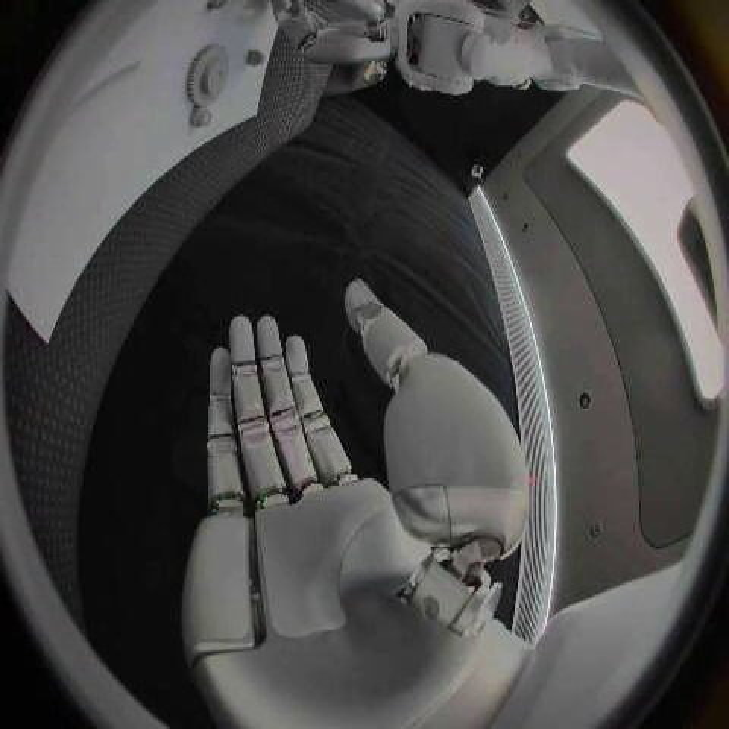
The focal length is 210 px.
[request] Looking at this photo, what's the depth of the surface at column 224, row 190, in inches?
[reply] Maybe 10.7 inches.
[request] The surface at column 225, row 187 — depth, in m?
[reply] Depth: 0.273 metres.
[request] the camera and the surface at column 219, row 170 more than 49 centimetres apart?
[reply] No.
